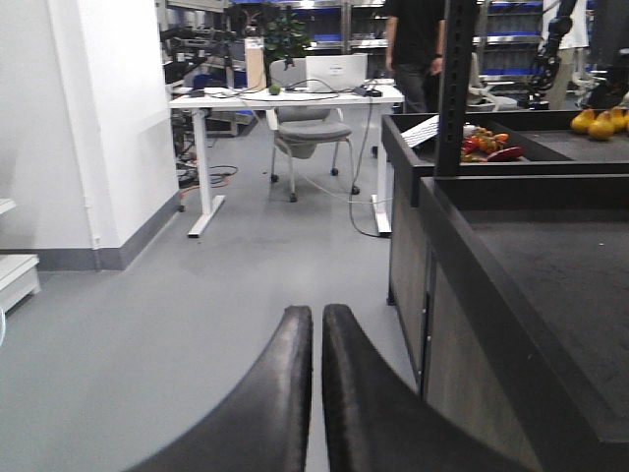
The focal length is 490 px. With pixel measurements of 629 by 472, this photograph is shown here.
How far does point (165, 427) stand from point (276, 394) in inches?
59.07

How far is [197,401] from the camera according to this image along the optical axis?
1.50 metres

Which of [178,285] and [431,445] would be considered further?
[178,285]

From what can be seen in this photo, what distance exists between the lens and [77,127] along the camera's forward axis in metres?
2.13

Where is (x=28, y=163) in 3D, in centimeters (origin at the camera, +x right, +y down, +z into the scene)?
(-127.3, -25.2, 220.5)

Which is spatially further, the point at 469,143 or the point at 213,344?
the point at 213,344

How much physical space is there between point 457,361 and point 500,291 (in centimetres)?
39.5

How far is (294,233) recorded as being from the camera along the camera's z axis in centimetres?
276.0

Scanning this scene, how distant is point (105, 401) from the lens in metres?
1.51

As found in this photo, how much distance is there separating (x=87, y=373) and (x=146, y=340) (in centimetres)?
22.6

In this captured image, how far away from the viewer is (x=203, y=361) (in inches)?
66.41

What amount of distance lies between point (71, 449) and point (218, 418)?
1.55 m

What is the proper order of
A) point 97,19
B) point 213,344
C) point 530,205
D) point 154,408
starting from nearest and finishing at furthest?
point 530,205
point 154,408
point 213,344
point 97,19

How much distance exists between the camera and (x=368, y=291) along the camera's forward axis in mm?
2123

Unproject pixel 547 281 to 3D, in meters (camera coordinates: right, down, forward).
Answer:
(0.356, 0.093, 0.735)

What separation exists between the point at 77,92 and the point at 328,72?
48.42 inches

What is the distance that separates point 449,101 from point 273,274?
143.0 cm

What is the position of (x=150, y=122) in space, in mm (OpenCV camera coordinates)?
(-889, -540, 2707)

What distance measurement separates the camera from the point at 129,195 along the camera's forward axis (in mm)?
2448

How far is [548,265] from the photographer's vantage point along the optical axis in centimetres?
79.0

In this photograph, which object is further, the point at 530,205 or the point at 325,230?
the point at 325,230

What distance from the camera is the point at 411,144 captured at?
1595mm

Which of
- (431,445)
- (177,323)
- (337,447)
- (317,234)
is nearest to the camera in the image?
(431,445)
